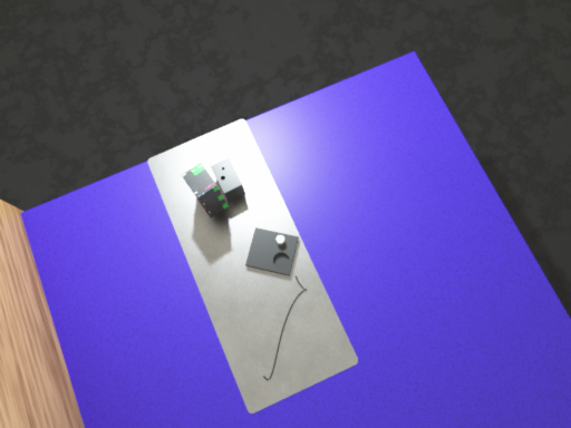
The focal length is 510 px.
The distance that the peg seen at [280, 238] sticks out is 2 centimeters.
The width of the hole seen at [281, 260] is 4 centimeters.
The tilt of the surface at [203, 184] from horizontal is 1°.
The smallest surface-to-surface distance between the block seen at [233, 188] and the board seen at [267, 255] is 9 centimeters.
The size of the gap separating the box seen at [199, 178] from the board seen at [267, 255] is 9 centimeters.
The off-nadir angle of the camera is 16°.
